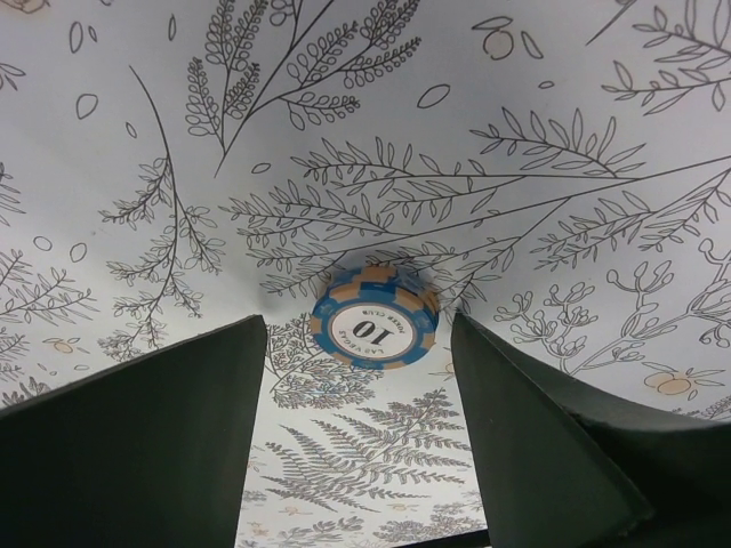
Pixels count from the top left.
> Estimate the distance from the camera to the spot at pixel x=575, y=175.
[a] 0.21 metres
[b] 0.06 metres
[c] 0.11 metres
c
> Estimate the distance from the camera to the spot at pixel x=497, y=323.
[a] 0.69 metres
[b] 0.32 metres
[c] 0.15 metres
c
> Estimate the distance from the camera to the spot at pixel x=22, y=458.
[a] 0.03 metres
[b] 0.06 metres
b
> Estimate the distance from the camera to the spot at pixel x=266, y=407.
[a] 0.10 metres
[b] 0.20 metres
b
